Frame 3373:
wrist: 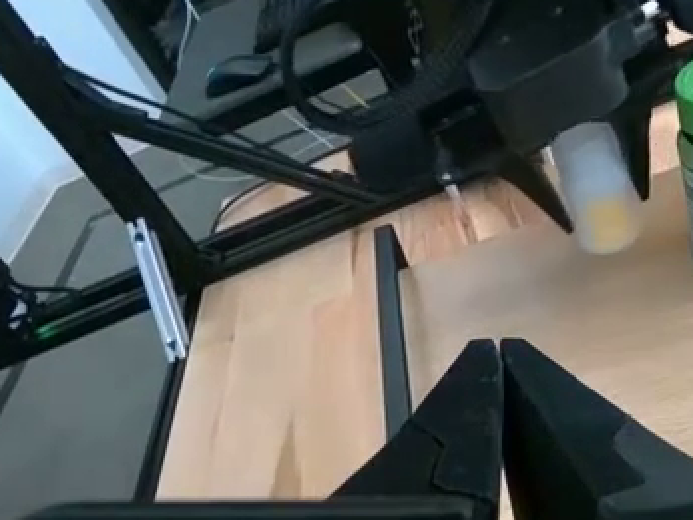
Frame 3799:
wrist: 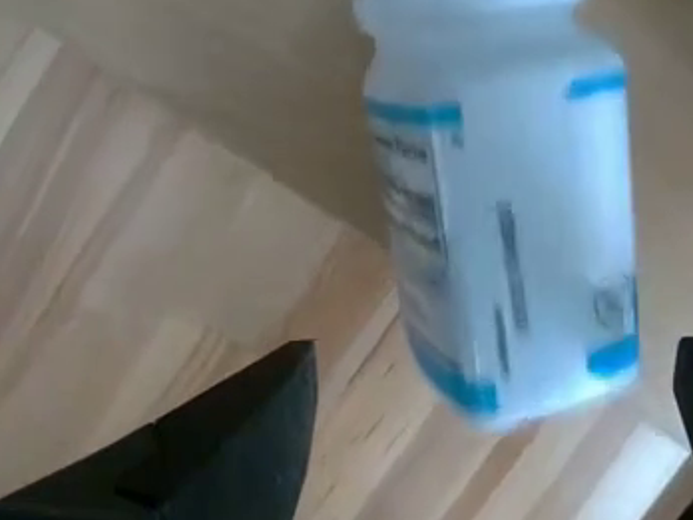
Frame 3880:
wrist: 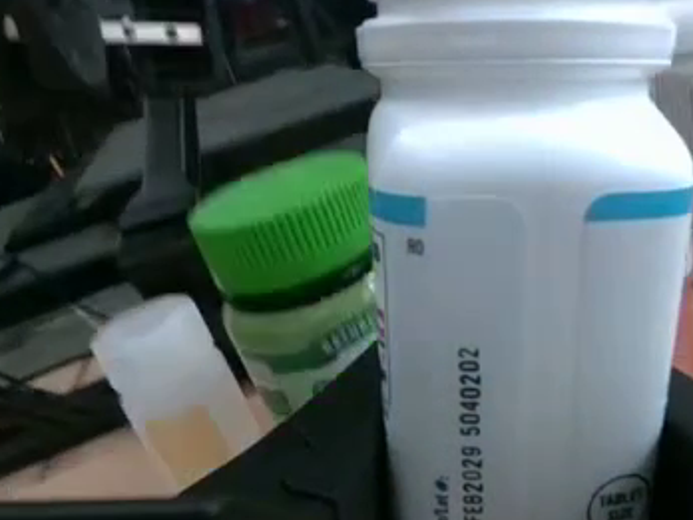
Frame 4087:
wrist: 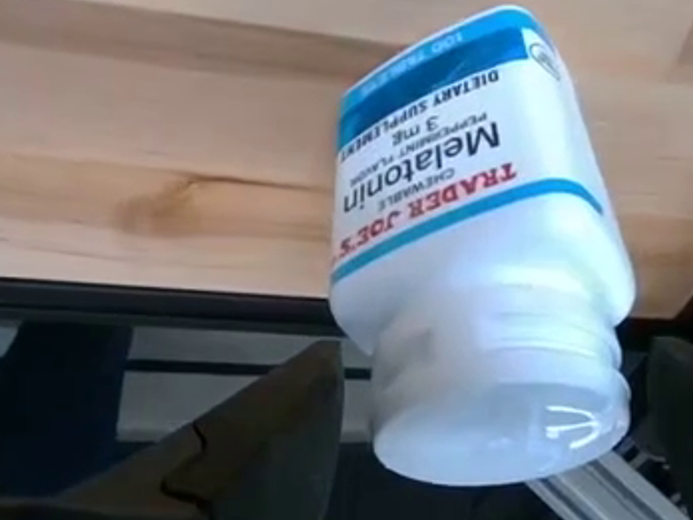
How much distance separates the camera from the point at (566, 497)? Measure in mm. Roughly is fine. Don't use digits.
One hundred eighty-three millimetres

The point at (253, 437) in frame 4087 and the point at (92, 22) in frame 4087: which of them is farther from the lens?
The point at (92, 22) in frame 4087

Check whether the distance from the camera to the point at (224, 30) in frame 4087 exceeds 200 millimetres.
No

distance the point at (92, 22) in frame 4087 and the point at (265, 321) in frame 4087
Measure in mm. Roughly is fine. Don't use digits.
One hundred eight millimetres

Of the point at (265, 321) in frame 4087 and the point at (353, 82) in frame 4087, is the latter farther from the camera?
No

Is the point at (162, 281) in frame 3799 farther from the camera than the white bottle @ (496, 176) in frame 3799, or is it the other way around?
The point at (162, 281) in frame 3799

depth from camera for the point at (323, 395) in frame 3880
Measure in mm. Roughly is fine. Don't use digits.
Eighty-two millimetres

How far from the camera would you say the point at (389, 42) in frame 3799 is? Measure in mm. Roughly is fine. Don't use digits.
Ninety-six millimetres

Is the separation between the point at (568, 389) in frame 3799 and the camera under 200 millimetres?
Yes

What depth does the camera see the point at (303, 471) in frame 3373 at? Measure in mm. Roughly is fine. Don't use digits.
Four hundred ninety-four millimetres

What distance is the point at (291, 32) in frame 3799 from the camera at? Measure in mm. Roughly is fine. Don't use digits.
One hundred thirty-one millimetres

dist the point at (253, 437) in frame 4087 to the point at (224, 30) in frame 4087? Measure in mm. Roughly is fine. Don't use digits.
Ninety-four millimetres

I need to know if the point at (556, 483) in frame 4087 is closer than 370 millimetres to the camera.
Yes

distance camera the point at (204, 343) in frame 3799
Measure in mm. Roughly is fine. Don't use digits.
Three hundred two millimetres

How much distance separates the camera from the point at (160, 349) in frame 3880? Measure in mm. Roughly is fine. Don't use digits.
One hundred ninety-seven millimetres

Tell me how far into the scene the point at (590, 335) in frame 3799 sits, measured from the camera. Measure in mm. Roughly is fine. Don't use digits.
Ninety-seven millimetres

